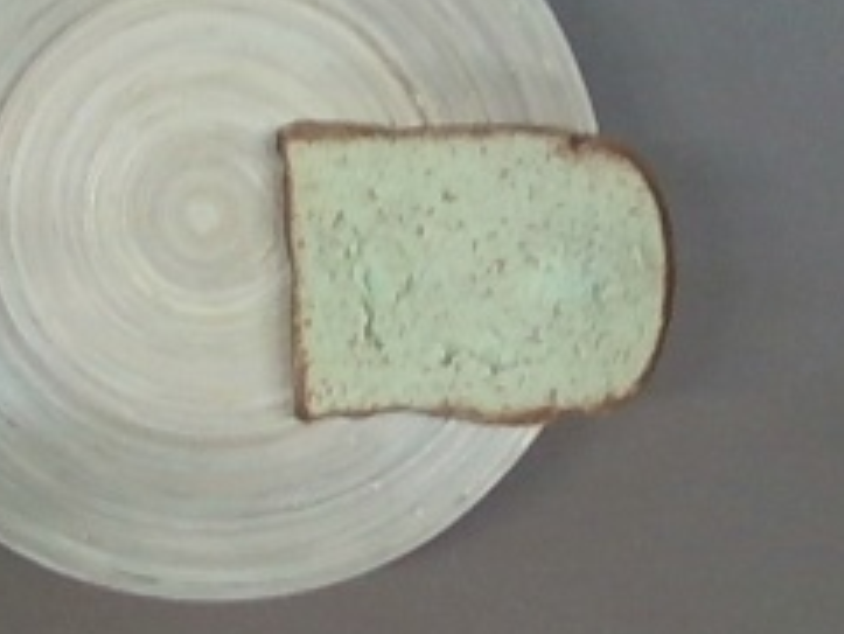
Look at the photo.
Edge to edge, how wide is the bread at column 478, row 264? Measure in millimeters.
I'd estimate 139 millimeters.

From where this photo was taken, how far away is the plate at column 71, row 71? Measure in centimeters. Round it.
Approximately 53 centimeters.

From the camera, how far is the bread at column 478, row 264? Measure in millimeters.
496 millimeters, roughly.

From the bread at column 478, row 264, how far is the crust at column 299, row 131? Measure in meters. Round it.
0.09 meters or so.

